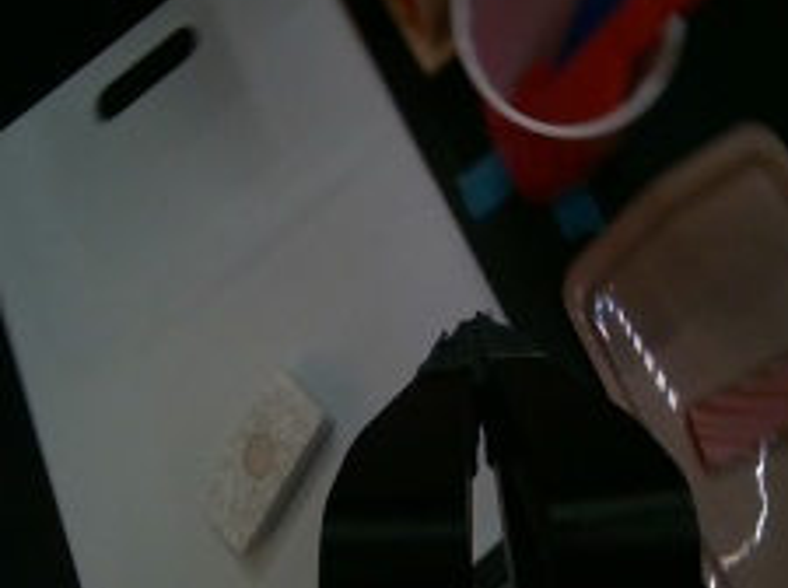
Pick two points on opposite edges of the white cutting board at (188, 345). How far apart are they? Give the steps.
Physical span: about 29.0 cm
Endpoints: (29, 392), (472, 263)
Span in pixels = sqrt((472 - 29)^2 + (392 - 263)^2) = 461 px
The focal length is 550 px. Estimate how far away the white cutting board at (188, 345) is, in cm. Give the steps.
Distance from the camera = focal length * physical span / span in pixels = 550 * 29.0 / 461 = 34.6 cm
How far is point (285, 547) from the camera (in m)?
0.309
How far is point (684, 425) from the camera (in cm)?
30.0
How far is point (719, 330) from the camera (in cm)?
31.1
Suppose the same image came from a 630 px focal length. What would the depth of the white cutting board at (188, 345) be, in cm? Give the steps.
Distance from the camera = focal length * physical span / span in pixels = 630 * 29.0 / 461 = 39.6 cm
